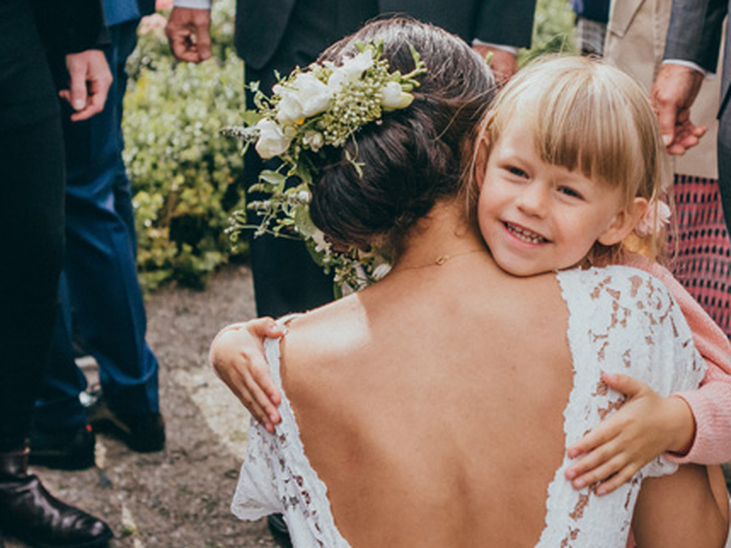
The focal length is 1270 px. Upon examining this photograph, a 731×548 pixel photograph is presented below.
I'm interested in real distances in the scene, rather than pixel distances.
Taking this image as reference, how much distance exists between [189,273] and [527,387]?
3552mm

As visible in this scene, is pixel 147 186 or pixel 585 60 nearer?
pixel 585 60

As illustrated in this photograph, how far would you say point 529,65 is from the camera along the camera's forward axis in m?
1.81

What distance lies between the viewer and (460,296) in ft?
5.42

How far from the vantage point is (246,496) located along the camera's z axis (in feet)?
6.42

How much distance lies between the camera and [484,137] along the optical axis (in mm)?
1784

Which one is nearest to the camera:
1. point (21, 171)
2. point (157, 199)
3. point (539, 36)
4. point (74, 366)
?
point (21, 171)

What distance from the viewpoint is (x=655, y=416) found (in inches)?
65.3

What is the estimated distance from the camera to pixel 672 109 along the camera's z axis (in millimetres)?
2734

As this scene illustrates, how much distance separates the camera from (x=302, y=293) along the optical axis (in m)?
3.41

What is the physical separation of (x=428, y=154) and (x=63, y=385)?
7.13ft

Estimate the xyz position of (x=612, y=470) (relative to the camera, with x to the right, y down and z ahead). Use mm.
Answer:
(320, 256, 1642)

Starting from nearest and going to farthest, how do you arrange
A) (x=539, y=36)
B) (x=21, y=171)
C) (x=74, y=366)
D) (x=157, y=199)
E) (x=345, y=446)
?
(x=345, y=446)
(x=21, y=171)
(x=74, y=366)
(x=157, y=199)
(x=539, y=36)

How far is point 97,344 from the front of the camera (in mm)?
3716

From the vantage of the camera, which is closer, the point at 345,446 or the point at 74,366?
the point at 345,446

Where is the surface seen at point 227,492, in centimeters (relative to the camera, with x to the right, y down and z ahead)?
(-37, 60, 359)

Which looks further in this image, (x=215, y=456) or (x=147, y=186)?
(x=147, y=186)

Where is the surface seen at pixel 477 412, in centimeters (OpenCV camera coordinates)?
(14, 18, 162)

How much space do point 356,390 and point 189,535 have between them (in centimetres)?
184

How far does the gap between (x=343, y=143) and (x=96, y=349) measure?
83.8 inches

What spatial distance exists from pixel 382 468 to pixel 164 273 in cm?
342

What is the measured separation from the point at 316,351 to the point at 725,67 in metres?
1.42

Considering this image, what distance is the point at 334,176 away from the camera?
1760mm
